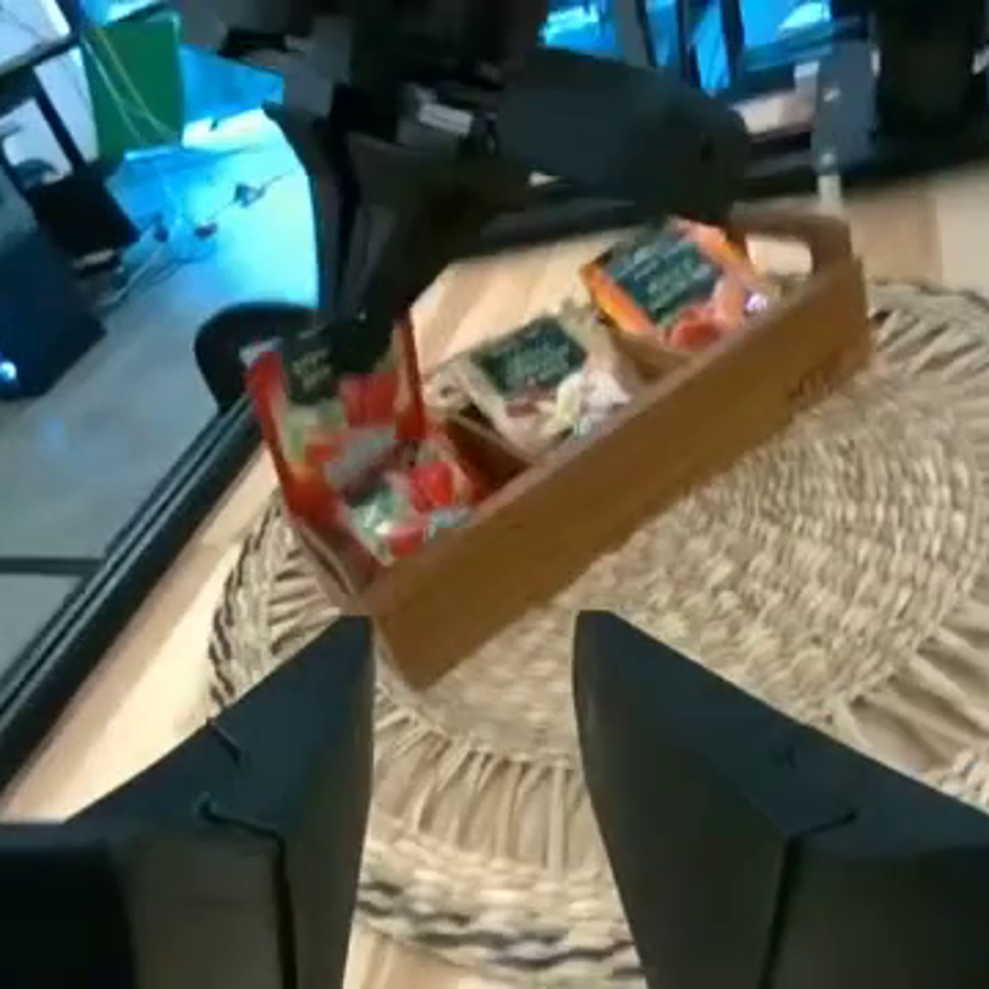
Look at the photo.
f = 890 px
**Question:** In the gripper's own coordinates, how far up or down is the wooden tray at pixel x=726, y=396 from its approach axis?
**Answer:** down by 2.4 centimeters

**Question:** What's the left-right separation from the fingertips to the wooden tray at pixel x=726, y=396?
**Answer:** right by 11.7 centimeters

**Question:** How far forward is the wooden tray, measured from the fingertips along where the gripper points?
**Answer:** approximately 24.2 centimeters

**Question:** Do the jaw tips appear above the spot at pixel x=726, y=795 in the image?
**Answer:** yes

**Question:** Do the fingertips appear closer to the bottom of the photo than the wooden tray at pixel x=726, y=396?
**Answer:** yes

